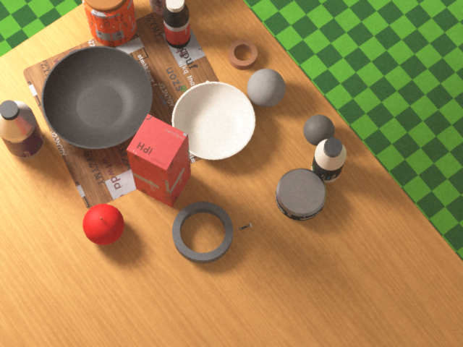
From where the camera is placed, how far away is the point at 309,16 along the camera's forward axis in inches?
111.37

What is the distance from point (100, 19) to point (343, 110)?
1.108 m

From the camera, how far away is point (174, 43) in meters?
1.855

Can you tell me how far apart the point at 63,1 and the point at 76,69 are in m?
1.051

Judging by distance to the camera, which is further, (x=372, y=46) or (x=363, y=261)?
(x=372, y=46)

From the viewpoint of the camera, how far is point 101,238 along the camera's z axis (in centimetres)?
171.6

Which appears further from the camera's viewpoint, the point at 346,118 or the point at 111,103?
the point at 346,118

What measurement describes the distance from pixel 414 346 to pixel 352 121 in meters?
1.101

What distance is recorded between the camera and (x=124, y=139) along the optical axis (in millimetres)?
1778

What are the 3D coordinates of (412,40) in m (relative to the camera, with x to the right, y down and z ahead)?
(0.483, -0.354, 2.811)

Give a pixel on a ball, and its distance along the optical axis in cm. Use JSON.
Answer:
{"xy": [318, 129], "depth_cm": 177.6}

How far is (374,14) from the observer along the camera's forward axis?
2.834 metres

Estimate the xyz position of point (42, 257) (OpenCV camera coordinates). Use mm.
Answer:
(-315, 140, 1756)

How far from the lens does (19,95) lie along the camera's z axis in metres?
1.845

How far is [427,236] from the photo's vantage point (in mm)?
1776

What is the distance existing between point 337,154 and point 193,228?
0.276 metres

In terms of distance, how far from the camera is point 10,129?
1.692 meters
